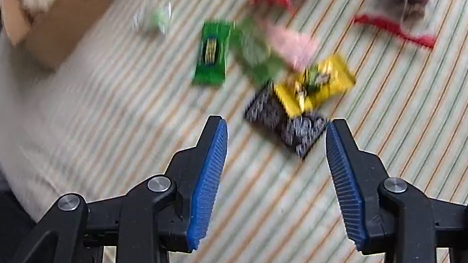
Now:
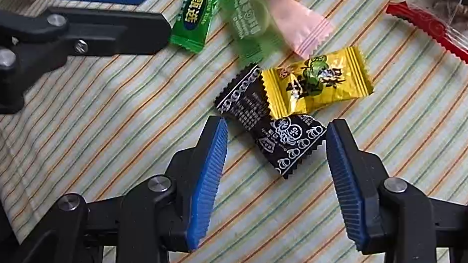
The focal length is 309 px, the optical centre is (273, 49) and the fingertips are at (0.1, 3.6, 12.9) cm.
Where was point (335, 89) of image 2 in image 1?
[329, 86]
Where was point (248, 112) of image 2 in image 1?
[270, 116]
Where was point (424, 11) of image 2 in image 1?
[381, 16]
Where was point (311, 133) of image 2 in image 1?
[317, 125]
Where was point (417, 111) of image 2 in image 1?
[393, 87]
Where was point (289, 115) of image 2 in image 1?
[300, 112]
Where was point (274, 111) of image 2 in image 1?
[289, 111]
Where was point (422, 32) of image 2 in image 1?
[384, 31]
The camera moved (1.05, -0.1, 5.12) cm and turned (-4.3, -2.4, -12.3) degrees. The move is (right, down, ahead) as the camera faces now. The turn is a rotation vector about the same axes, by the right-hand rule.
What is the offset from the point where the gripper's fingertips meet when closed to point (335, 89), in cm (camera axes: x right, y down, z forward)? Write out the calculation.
Match in image 1: (329, 86)
Lens distortion: too large to triangulate
Depth: about 12.9 cm
Right of the camera = (x - centre x) * depth / focal length = (335 - 273) * 12.9 / 309 = 2.6 cm
Down from the camera = (y - centre y) * depth / focal length = (89 - 49) * 12.9 / 309 = 1.7 cm
From the fingertips = (right, down, depth) - fingertips = (2.6, 1.7, 12.9) - (0.1, 3.6, 12.9) = (2.5, -1.9, 0.0) cm
If I closed now, would that point be between the fingertips? no
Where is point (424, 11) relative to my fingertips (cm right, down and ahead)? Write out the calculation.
Match in image 1: (381, 16)
Lens distortion: too large to triangulate
Depth: about 13.1 cm
Right of the camera: about 7.1 cm
Down from the camera: about -1.8 cm
From the fingertips = (right, down, depth) - fingertips = (7.1, -1.8, 13.1) - (0.1, 3.6, 12.9) = (7.0, -5.4, 0.2) cm
If I closed now, would that point be between the fingertips? no
